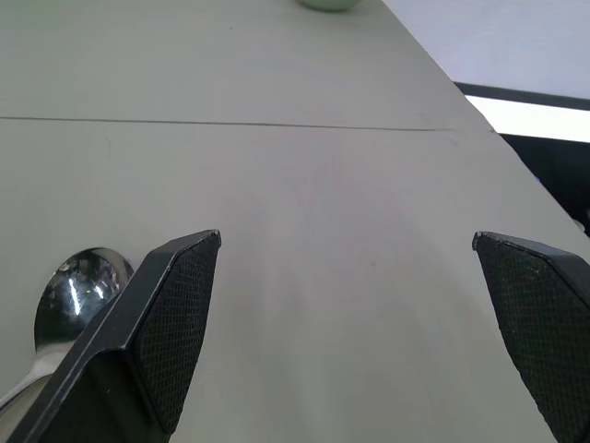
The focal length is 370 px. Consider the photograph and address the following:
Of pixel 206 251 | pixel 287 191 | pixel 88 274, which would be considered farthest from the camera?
pixel 287 191

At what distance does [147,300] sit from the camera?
63 mm

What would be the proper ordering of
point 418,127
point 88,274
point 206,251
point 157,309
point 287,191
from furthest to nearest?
point 418,127 > point 287,191 > point 88,274 > point 206,251 > point 157,309

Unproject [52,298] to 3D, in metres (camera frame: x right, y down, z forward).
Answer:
(-0.099, 0.032, 0.149)

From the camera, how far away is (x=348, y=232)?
20.7cm

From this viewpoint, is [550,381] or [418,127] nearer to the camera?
[550,381]

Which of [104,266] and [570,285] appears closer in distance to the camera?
[570,285]

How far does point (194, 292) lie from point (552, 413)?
7.6cm

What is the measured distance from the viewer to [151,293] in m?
0.065

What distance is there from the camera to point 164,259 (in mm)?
74

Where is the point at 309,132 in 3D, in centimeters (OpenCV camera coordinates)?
(1.5, -7.0, 28.6)

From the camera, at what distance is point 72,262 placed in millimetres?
160

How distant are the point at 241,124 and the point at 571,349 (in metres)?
0.253

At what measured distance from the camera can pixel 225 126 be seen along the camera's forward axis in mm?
274

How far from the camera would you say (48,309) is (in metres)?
0.146

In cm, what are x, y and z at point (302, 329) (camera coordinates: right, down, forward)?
(0.5, 4.5, 14.9)

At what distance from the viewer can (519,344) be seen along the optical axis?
8.0 cm

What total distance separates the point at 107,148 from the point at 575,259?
246mm

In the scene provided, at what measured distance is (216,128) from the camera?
27.0 cm

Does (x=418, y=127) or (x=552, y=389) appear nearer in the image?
(x=552, y=389)

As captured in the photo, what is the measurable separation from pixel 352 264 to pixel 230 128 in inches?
5.81

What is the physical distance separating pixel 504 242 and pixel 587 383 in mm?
34

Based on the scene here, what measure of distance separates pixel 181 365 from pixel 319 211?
156 mm
